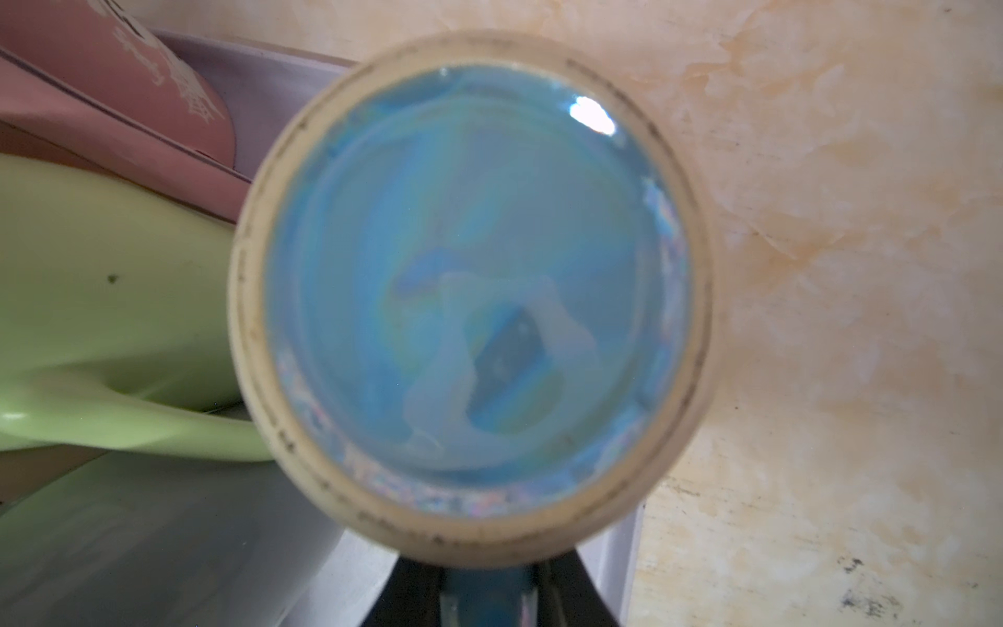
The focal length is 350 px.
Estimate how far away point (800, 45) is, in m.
0.180
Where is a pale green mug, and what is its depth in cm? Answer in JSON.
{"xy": [116, 364], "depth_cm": 9.0}
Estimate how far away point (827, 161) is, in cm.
17.6
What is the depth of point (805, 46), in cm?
18.0
